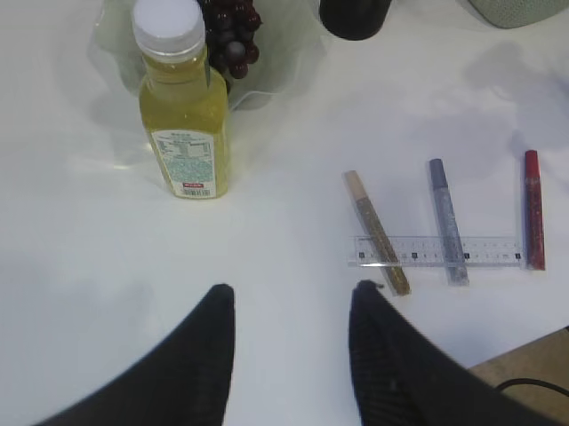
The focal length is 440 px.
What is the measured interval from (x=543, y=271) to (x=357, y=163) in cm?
20.5

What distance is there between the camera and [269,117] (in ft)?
1.530

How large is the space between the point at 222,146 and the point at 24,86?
0.849 feet

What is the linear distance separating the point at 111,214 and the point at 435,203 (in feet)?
1.033

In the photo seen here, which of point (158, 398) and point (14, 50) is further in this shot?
point (14, 50)

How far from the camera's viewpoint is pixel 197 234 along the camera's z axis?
0.408 m

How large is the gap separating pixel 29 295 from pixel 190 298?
134 mm

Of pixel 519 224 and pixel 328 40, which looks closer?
pixel 519 224

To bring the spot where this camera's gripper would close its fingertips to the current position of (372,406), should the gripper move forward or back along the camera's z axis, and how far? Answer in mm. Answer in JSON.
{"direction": "back", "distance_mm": 24}

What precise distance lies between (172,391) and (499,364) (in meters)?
0.400

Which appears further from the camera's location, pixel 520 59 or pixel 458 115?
pixel 520 59

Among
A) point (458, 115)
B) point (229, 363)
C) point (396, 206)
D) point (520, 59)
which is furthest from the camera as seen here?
point (520, 59)

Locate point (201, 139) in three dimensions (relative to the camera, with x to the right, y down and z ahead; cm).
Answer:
(-6.1, -4.3, 31.7)

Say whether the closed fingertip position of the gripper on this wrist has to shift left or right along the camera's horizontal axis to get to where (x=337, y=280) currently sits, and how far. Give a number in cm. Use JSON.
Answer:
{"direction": "right", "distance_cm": 4.6}

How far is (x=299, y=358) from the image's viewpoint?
0.373 metres

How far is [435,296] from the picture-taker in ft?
1.329

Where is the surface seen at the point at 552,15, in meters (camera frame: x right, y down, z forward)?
(0.333, -0.228, 0.547)

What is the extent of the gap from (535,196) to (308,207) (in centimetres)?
23.1

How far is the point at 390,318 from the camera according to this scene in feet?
0.319

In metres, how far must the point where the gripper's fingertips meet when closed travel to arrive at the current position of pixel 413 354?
0.044

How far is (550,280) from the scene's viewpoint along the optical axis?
42.1 centimetres

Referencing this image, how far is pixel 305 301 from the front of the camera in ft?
1.287

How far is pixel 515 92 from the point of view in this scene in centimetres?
50.9

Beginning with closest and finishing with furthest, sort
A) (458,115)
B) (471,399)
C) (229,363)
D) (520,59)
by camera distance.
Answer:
(471,399) → (229,363) → (458,115) → (520,59)

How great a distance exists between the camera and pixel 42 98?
0.451 metres

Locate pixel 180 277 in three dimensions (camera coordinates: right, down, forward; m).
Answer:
(-0.093, 0.071, 0.391)

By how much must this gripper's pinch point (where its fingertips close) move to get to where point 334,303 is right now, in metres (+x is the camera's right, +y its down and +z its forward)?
(0.043, 0.063, 0.273)
